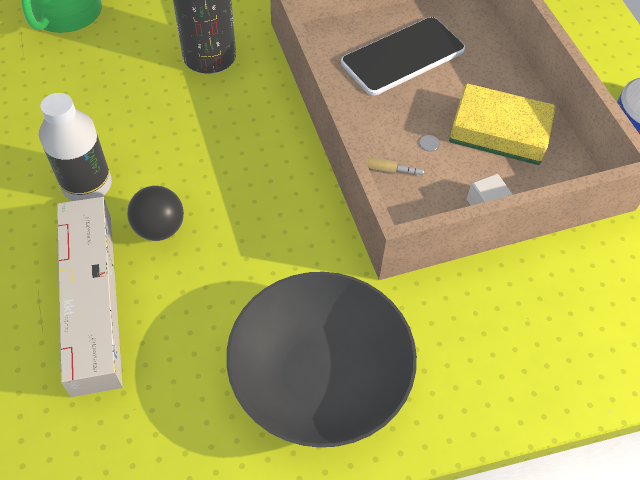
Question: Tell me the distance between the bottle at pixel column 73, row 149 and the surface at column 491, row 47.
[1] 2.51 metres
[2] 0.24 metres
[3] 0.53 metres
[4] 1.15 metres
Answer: [3]

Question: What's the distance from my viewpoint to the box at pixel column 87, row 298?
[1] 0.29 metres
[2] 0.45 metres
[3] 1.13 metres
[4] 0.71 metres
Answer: [4]

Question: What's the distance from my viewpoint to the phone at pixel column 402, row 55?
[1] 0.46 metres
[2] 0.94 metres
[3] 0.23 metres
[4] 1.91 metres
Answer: [2]

